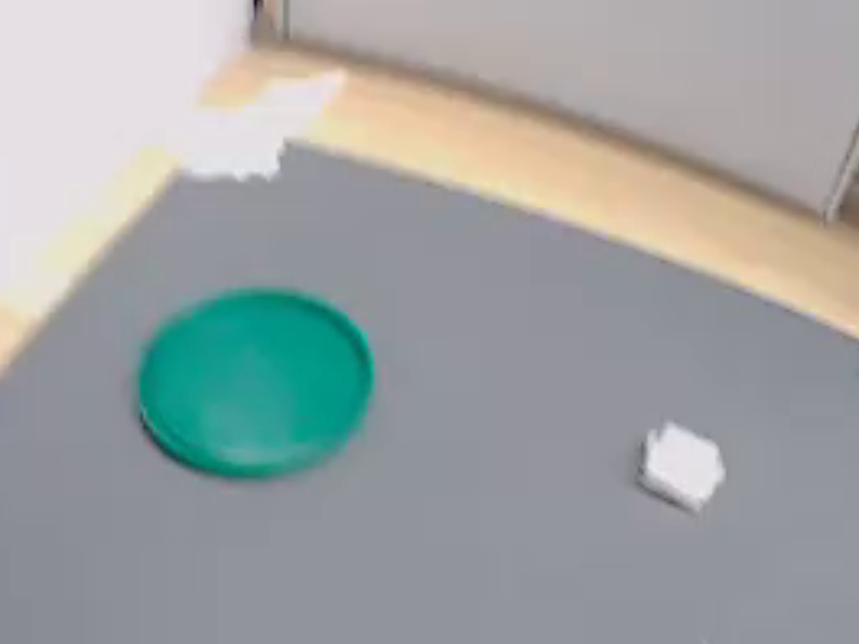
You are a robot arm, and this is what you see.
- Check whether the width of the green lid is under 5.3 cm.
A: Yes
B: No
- B
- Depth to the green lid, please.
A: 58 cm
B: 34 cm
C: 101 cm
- B
